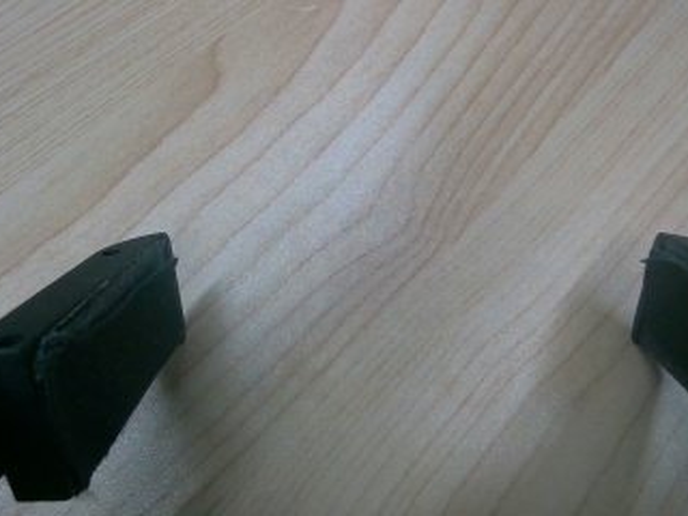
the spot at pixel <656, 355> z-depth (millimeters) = 82
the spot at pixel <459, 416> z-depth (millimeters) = 91
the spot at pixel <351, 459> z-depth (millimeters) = 90
